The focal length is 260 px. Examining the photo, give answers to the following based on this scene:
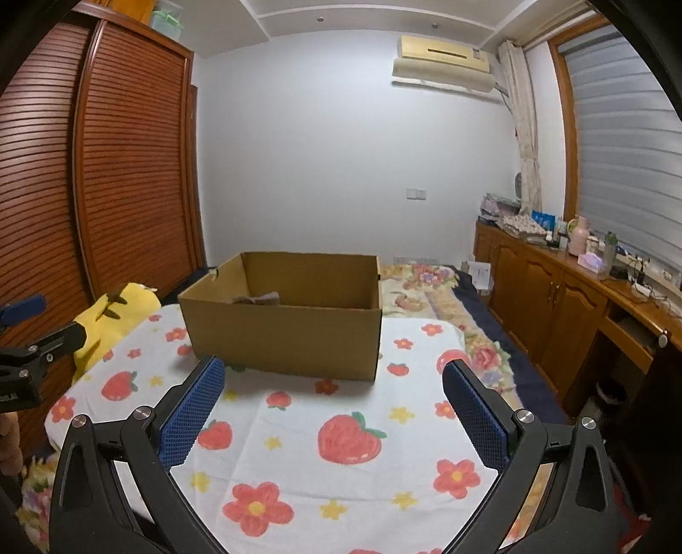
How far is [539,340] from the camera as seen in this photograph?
45.82 inches

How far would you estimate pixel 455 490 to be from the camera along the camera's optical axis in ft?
0.62

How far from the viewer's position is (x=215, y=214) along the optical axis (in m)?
2.21

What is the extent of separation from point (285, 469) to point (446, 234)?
227.5cm

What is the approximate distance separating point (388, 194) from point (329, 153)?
0.59 metres

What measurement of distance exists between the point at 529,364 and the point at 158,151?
1.75 metres

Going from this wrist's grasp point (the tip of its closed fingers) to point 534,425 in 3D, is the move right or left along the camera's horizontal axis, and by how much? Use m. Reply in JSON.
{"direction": "right", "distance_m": 0.060}

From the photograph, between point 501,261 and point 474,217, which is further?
point 474,217

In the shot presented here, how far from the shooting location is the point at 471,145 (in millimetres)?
1810

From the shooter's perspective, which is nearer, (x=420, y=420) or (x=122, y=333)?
(x=420, y=420)

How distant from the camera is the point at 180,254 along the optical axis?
1.19 m

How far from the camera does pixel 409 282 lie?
53.90 inches

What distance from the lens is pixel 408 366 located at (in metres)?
0.39

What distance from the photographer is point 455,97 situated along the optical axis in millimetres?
1656

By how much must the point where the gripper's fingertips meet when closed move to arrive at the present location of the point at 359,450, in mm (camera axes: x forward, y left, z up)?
(125, -27, -156)

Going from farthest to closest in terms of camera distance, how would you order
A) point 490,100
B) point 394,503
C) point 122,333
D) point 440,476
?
1. point 490,100
2. point 122,333
3. point 440,476
4. point 394,503

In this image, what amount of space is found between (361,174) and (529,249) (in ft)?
4.60

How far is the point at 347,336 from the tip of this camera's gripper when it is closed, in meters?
0.21

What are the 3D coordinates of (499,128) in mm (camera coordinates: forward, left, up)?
(1700, -1476, 1376)

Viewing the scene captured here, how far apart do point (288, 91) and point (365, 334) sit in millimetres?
2222

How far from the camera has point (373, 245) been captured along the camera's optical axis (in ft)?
7.36

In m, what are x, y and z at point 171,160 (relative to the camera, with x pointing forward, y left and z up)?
(1.016, 0.810, 0.605)

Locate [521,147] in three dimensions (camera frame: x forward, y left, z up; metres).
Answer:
(1.458, -1.459, 1.055)

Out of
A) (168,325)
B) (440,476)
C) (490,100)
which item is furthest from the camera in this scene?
(490,100)

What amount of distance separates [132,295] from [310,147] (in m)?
1.77

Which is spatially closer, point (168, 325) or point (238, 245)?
point (168, 325)

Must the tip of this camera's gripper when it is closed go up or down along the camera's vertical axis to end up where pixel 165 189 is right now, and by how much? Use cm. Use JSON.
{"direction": "up", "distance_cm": 48.0}
